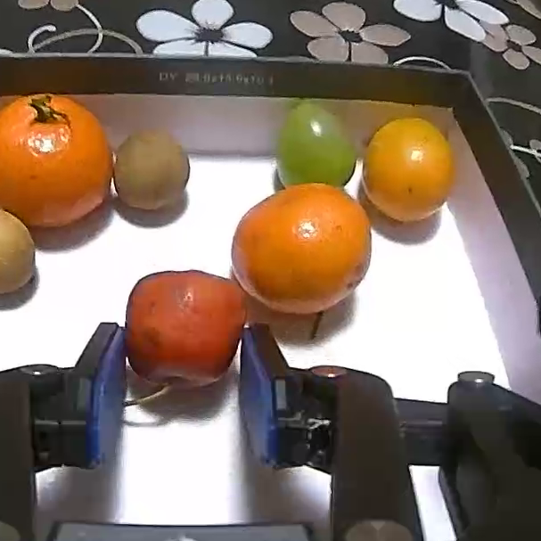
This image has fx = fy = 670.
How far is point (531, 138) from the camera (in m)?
0.272
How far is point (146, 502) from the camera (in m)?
0.157
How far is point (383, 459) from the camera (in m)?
0.075
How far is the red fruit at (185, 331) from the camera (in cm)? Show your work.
Actual size ≈ 2.7 cm
Endpoints: (183, 382), (188, 270)
Size in the image = √((188 - 183)² + (382 - 270)²) = 112 px
Depth = focal length · actual size / size in the image = 670 · 2.7 / 112 = 16.2 cm
